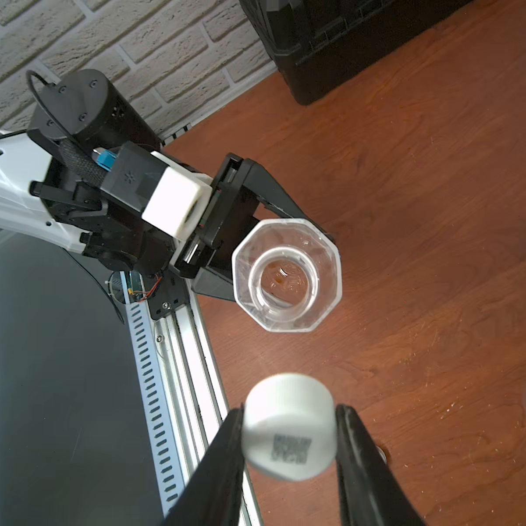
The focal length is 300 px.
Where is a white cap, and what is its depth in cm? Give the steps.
Pixel: (289, 435)
Edge pixels: (243, 427), (335, 427)
Span in the image = 335 - 243 = 92 px
True span ≈ 2.7 cm
Distance = focal length * true span / span in the image = 300 * 2.7 / 92 = 8.8 cm
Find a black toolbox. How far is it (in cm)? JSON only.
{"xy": [324, 39], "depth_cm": 44.5}
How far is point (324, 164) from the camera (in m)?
0.494
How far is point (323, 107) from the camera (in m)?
0.528
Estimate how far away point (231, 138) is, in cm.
56.2
